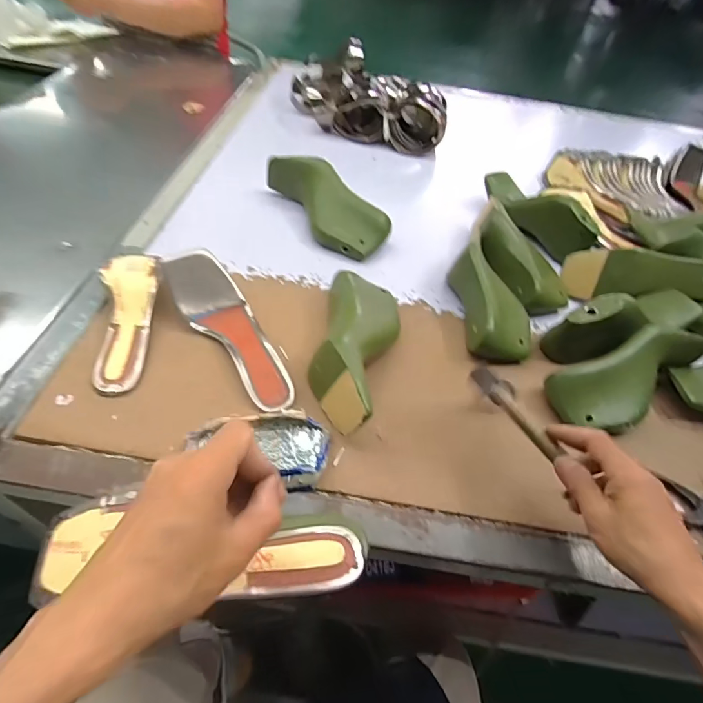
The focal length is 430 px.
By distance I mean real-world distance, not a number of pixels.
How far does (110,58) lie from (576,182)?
1.25m

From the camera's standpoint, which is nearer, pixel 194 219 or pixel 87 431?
pixel 87 431

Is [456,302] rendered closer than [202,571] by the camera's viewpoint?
No

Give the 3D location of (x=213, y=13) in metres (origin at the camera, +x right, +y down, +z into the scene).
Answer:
(-0.366, -0.894, 1.136)

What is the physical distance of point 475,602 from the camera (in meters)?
0.70

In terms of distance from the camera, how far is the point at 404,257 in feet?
2.14

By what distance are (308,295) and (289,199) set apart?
0.22m

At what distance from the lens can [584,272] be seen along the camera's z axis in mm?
630

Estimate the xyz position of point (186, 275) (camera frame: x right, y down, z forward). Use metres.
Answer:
(-0.199, -0.092, 0.517)

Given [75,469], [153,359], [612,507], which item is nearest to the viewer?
[612,507]

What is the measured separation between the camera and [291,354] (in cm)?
51.5

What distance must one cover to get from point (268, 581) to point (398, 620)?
49.1 centimetres

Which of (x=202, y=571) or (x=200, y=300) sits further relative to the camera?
(x=200, y=300)

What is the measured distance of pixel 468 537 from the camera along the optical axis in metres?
0.40

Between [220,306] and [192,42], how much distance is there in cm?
111.8

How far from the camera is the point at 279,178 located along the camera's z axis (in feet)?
2.30

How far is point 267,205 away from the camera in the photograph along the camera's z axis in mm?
710

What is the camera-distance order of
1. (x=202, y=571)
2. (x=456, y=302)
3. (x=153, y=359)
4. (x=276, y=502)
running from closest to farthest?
(x=202, y=571) < (x=276, y=502) < (x=153, y=359) < (x=456, y=302)

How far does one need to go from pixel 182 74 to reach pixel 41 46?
0.35 m

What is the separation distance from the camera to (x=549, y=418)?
495 mm

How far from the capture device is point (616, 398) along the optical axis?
1.566ft

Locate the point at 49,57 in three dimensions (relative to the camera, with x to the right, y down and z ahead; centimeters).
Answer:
(-75.0, -73.2, 106.7)

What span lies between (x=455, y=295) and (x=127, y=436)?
1.474 feet
